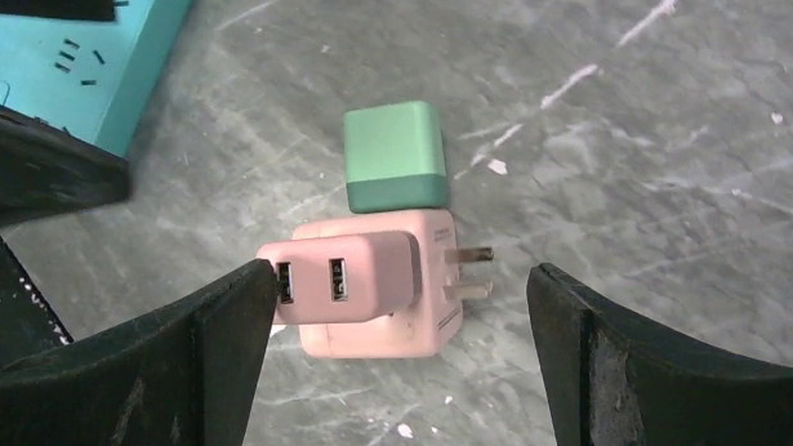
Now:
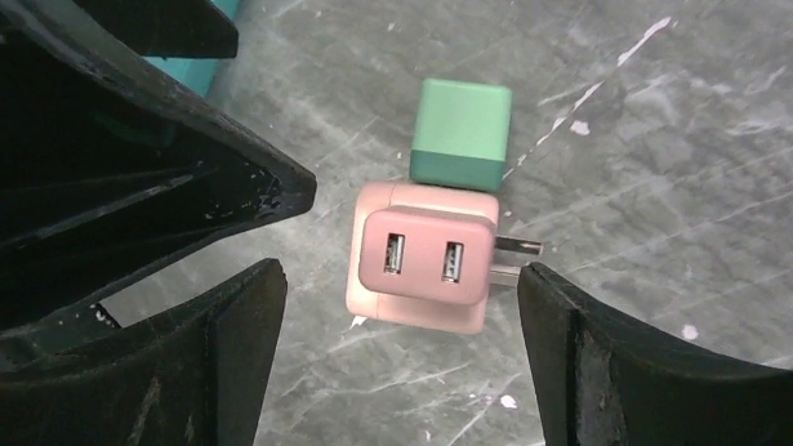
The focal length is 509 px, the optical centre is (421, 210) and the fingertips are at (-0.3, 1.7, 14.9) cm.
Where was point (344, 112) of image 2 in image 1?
[275, 128]
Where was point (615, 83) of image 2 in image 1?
[536, 125]
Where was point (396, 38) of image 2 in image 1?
[329, 60]
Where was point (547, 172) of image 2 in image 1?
[461, 207]
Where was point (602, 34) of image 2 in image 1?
[528, 74]
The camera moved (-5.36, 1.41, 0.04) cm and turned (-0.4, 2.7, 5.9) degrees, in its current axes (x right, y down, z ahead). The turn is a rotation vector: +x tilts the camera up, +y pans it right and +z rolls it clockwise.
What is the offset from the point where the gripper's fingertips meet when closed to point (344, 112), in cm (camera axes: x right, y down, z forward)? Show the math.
In image 1: (275, 128)
Lens distortion: small
Without the rotation = (275, 128) rotated by (0.4, -2.7, -5.9) degrees = (241, 140)
Shift in x = 241 - 344 = -103 px
Pixels from centre = 241 - 421 = -180 px
Depth = (focal length × move right - pixels from centre × move ahead) / shift = (509 × (-5.36) - (-180) × 0.04) / (-103) = (-2728.24 - (-7.2)) / (-103) = -2721.04 / (-103) = 26.4 cm
Right of the camera = (x - centre x) × depth / focal length = (344 - 421) × 26.4 / 509 = -4.0 cm
Down from the camera = (y - centre y) × depth / focal length = (112 - 210) × 26.4 / 509 = -5.1 cm
From the fingertips = (right, down, depth) - fingertips = (-4.0, -5.1, 26.4) - (-0.3, 1.7, 14.9) = (-3.7, -6.8, 11.5) cm
Would the fingertips close on that exact spot? no
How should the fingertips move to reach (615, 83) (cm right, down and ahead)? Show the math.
In image 1: (536, 125)
Lens distortion: small
Without the rotation = (536, 125) rotated by (0.4, -2.7, -5.9) degrees = (502, 112)
Shift in x = 502 - 615 = -113 px
Pixels from centre = 502 - 421 = 81 px
Depth = (focal length × move right - pixels from centre × move ahead) / shift = (509 × (-5.36) - 81 × 0.04) / (-113) = (-2728.24 - 3.24) / (-113) = -2731.48 / (-113) = 24.2 cm
Right of the camera = (x - centre x) × depth / focal length = (615 - 421) × 24.2 / 509 = 9.2 cm
Down from the camera = (y - centre y) × depth / focal length = (83 - 210) × 24.2 / 509 = -6.0 cm
From the fingertips = (right, down, depth) - fingertips = (9.2, -6.0, 24.2) - (-0.3, 1.7, 14.9) = (9.5, -7.7, 9.3) cm
Would the fingertips close on that exact spot? no
